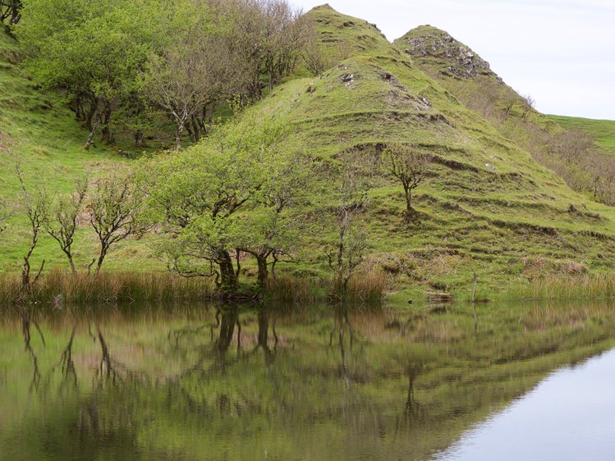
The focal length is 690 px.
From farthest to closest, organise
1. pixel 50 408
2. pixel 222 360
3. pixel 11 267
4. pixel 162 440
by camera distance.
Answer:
pixel 11 267 > pixel 222 360 > pixel 50 408 > pixel 162 440

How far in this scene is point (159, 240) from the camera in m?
47.6

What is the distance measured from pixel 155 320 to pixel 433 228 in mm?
22025

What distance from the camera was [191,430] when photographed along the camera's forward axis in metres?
14.0

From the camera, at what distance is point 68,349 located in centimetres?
2370

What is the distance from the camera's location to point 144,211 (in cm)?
3968

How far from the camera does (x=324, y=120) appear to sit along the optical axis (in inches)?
2329

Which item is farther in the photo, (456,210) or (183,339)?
(456,210)

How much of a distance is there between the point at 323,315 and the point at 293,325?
4161 mm

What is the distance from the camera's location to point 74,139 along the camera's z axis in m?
69.8

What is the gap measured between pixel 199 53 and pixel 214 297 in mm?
38341

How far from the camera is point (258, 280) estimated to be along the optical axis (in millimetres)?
40067

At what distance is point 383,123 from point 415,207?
449 inches

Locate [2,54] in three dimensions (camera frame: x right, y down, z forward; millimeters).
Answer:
(-34567, -19999, 76586)

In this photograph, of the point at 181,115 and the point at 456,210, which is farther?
the point at 181,115

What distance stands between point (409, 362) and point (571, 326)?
1168 centimetres

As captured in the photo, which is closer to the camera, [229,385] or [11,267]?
[229,385]

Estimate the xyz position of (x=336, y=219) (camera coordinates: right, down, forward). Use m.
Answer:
(1.85, -0.72, 44.60)

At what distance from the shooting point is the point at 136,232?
4151 centimetres

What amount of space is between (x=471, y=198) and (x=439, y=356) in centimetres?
2960

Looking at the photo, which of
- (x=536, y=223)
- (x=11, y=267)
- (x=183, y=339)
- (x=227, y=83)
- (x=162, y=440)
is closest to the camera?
(x=162, y=440)

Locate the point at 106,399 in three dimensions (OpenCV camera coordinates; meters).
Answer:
(-4.91, 4.12, 16.59)

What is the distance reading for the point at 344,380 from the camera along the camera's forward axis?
19.0 m
